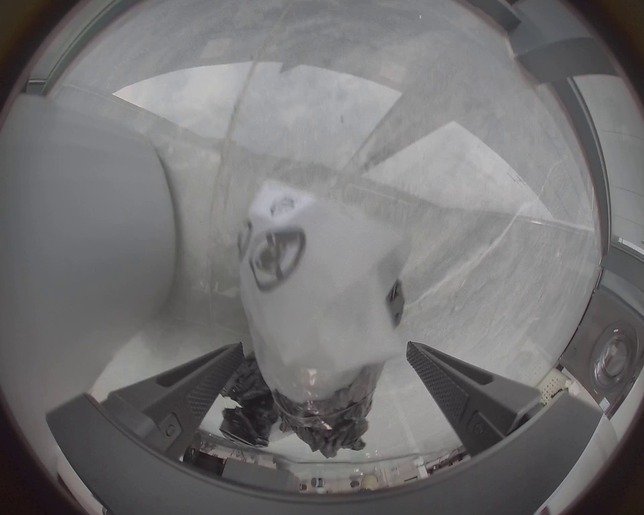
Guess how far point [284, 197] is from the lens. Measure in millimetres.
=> Roughly 106 millimetres.
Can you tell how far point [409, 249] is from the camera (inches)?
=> Roughly 4.8 inches.
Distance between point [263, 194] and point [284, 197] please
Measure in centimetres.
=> Roughly 1.4 centimetres.
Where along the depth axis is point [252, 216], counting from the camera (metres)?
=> Roughly 0.108 metres.
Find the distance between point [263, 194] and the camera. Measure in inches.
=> Roughly 4.1 inches.
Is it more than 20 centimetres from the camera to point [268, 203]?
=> No.
